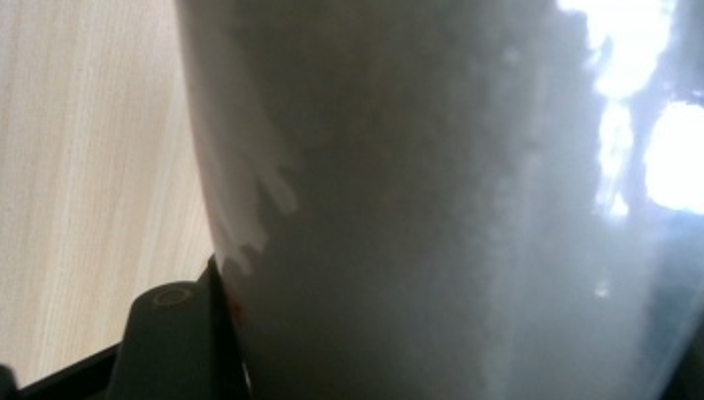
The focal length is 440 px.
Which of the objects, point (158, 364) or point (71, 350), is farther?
point (71, 350)

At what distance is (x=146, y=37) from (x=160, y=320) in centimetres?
16.5

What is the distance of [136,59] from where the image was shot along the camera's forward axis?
0.193 meters

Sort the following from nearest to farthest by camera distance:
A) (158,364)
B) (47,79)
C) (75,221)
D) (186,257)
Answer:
(158,364) → (47,79) → (75,221) → (186,257)

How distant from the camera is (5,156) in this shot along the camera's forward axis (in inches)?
6.19

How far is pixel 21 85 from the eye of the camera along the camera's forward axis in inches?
6.02

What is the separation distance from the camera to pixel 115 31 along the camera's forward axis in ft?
0.587

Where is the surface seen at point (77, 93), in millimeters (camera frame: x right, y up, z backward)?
(-107, 42, -173)

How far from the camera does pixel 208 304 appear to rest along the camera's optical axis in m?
0.074

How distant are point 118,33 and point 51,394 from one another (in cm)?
15.6

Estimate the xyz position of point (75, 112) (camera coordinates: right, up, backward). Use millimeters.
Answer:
(-109, 35, -175)

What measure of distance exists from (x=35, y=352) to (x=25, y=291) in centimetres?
3.4

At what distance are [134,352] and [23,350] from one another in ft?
0.571

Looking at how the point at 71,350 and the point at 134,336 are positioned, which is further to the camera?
the point at 71,350

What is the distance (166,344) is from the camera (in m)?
0.066

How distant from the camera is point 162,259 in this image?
260 mm

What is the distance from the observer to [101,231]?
0.210 meters

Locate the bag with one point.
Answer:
[448, 146]
